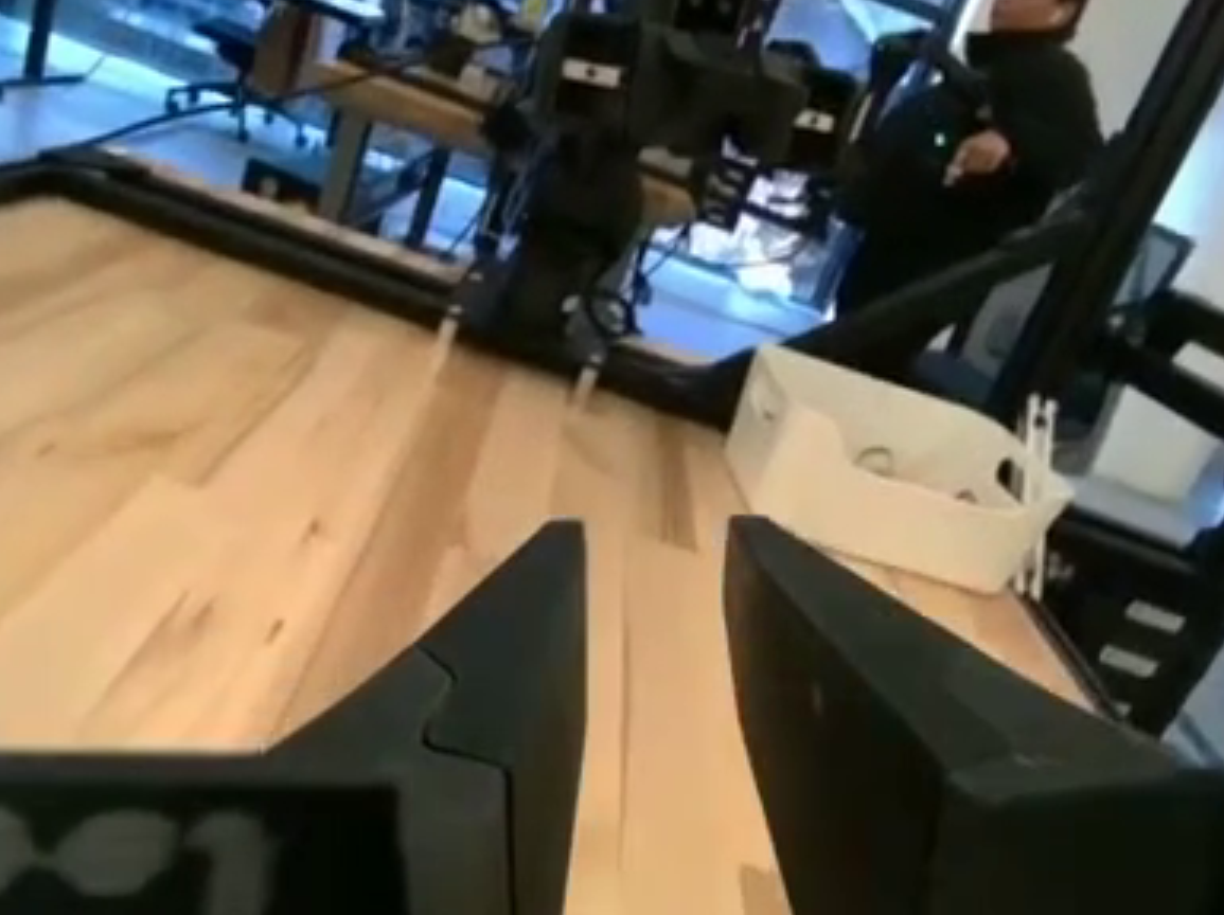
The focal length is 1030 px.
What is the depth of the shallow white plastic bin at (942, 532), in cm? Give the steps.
Physical size ~ 20.4 cm
Edges: (735, 425), (1043, 527)
Apparent size = sqrt((1043 - 735)**2 + (527 - 425)**2) = 324 px
Distance = focal length * physical size / apparent size = 1030 * 20.4 / 324 = 64.9 cm
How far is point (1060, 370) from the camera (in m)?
0.783
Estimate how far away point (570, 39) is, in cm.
56.6
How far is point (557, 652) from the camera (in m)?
0.076
